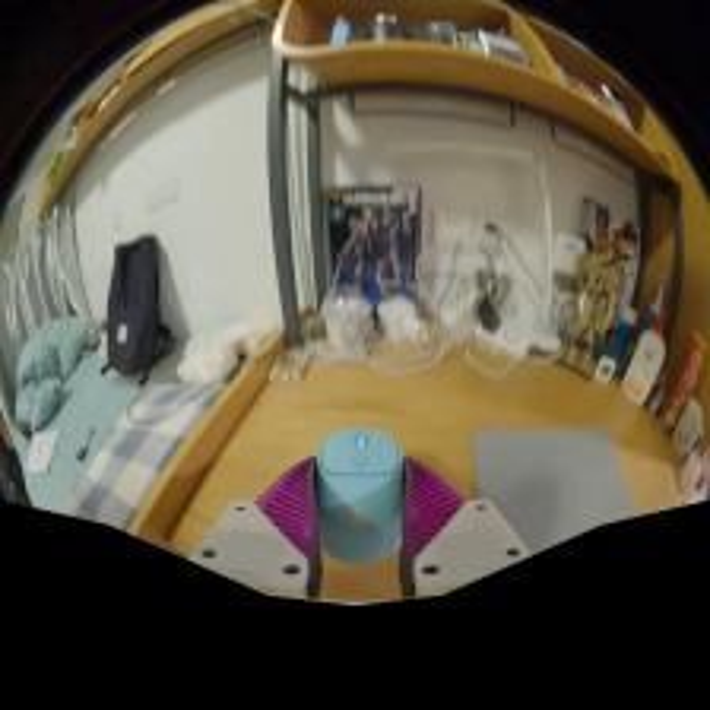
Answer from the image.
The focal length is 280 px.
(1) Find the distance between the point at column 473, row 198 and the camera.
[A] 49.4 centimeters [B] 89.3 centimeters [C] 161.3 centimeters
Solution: [A]
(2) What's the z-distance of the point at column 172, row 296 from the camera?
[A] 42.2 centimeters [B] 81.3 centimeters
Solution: [B]
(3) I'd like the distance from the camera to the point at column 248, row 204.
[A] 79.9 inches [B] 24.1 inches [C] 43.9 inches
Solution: [B]
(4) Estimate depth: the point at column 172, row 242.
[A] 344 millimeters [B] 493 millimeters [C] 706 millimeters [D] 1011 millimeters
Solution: [C]
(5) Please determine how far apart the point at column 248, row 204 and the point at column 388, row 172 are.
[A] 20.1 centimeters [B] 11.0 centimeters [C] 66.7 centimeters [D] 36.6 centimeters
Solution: [D]
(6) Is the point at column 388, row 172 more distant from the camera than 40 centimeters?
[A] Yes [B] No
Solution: [A]
